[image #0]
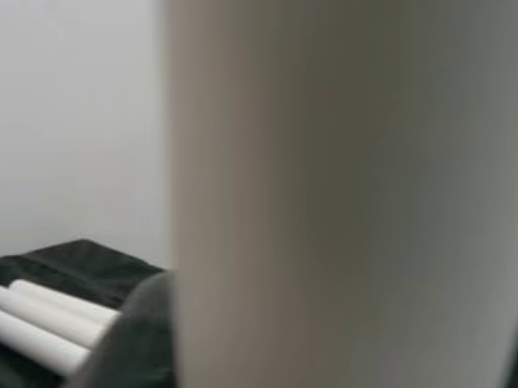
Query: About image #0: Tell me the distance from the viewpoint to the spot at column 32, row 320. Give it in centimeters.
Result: 61.8 centimetres
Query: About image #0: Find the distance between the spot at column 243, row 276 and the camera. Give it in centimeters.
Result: 6.1 centimetres
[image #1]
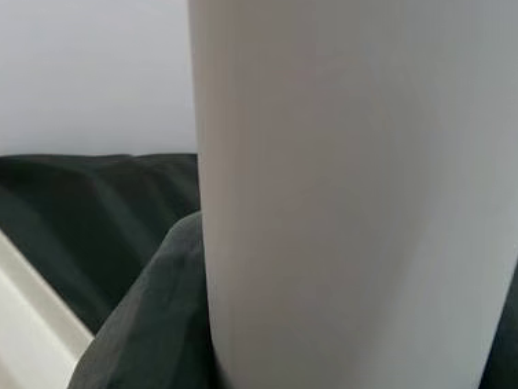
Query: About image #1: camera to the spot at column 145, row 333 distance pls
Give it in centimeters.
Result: 6.0 centimetres
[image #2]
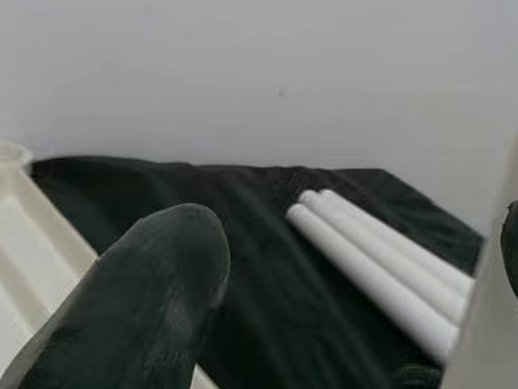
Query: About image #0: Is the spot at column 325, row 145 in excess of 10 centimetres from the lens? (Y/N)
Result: N
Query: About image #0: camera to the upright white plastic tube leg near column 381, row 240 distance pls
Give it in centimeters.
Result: 5.5 centimetres
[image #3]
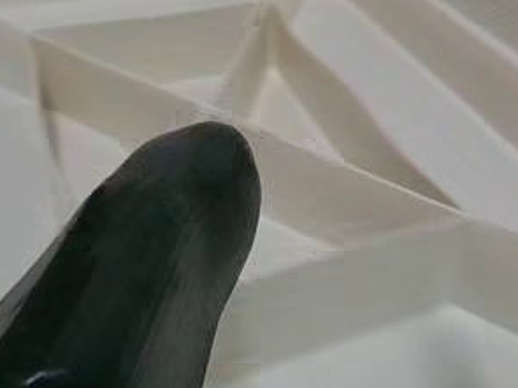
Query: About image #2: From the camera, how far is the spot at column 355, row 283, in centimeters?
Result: 56.0 centimetres
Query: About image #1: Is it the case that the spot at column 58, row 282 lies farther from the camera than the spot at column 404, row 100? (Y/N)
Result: Y
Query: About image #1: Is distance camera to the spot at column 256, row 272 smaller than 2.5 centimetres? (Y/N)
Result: N
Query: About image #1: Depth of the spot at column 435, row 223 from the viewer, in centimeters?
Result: 5.2 centimetres
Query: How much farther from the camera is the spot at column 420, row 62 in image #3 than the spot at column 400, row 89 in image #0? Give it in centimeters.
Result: 26.4 centimetres
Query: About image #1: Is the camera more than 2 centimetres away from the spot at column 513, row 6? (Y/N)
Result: Y
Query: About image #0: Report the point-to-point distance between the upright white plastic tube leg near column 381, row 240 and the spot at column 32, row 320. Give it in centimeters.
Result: 62.5 centimetres
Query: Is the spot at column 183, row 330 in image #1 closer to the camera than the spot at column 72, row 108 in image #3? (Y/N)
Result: Y
